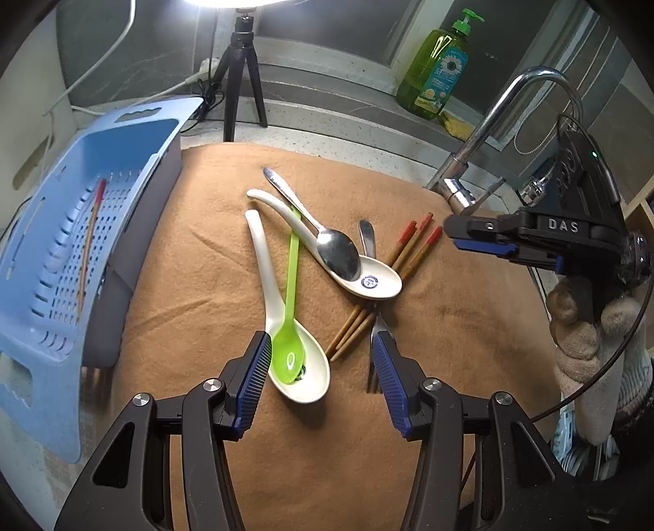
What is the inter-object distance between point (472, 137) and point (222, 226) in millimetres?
355

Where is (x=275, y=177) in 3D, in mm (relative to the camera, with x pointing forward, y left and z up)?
(263, 53, 105)

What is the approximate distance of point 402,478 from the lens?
0.146 meters

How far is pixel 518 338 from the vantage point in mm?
255

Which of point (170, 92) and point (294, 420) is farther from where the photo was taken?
point (170, 92)

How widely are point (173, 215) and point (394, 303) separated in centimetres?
22.8

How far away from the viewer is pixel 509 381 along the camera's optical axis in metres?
0.218

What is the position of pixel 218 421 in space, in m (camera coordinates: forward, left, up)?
(0.064, 0.033, -0.046)

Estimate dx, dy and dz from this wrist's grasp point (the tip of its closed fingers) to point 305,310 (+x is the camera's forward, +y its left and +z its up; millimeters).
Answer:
(72, 13, 3)

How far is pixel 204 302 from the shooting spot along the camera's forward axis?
0.589 ft

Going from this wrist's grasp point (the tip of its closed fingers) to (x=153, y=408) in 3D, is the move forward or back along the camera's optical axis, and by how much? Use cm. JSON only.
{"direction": "back", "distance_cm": 7.0}

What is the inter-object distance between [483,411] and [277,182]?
0.265m

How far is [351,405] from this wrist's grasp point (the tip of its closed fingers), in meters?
0.082

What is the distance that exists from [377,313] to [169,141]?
0.837 feet

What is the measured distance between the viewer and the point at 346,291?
22.1 centimetres

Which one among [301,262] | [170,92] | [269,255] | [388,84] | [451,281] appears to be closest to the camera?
[269,255]

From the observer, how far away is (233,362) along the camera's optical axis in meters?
0.091

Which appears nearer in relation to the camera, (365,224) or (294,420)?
(294,420)

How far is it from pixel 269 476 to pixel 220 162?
0.307 metres

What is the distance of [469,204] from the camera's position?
320 millimetres

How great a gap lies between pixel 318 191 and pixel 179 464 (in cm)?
29.0

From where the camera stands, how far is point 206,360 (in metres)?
0.158

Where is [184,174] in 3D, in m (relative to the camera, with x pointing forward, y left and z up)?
(0.237, 0.155, 0.109)

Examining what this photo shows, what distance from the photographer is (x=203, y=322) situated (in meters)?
0.171

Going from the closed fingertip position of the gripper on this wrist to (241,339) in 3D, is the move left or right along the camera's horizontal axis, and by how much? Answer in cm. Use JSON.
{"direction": "left", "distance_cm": 6.0}

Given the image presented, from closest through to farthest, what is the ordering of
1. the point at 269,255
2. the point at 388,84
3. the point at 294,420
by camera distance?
the point at 294,420 < the point at 269,255 < the point at 388,84

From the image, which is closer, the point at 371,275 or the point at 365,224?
the point at 371,275
